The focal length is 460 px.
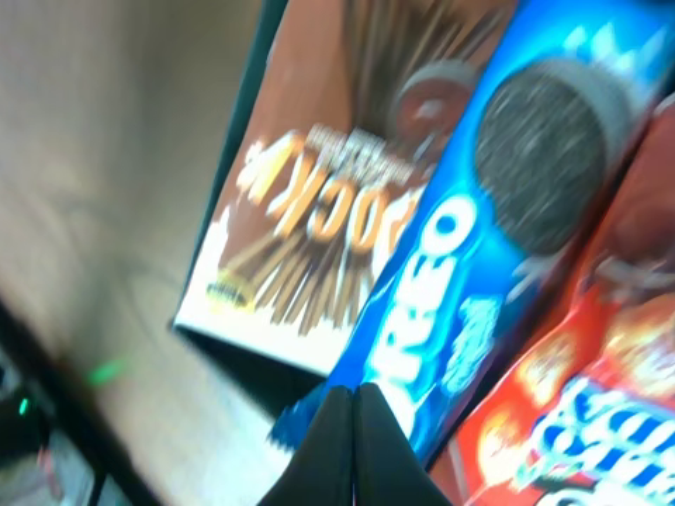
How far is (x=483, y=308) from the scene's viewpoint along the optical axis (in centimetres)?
12.5

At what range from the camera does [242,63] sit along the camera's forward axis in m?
0.255

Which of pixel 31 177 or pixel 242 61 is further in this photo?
pixel 31 177

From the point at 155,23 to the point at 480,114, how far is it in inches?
9.96

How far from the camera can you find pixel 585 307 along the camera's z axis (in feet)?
0.379

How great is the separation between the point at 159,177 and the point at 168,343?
4.83 inches

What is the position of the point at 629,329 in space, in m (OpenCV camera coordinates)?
(0.070, 0.018, 0.108)

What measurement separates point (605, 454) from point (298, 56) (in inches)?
5.71

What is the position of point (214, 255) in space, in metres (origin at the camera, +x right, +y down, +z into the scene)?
(-0.046, 0.001, 0.172)

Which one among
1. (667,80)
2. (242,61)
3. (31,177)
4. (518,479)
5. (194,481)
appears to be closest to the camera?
(667,80)

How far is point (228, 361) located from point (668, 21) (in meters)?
0.180

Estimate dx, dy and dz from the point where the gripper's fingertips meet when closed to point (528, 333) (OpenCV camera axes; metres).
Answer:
(0.052, -0.011, 0.033)

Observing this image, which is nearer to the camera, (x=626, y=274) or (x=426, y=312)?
(x=626, y=274)

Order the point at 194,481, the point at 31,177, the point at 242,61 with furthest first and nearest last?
the point at 31,177
the point at 194,481
the point at 242,61

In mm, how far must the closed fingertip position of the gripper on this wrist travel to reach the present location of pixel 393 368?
48

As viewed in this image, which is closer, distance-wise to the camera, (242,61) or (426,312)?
(426,312)

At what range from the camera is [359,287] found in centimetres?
16.8

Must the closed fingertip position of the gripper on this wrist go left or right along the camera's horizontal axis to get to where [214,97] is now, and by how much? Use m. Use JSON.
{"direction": "left", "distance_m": 0.075}

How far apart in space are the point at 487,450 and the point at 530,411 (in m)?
0.020

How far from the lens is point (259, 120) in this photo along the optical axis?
0.157 metres

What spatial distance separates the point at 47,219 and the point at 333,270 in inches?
13.88

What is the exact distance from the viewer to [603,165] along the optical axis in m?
0.106

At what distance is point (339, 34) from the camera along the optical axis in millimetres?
143

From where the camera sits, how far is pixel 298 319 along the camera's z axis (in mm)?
176

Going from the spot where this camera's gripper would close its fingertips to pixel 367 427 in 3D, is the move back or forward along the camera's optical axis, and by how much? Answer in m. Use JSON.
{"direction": "back", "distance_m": 0.023}

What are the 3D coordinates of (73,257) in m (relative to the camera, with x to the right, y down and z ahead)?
(-0.225, 0.004, 0.393)

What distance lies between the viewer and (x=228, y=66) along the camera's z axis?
261mm
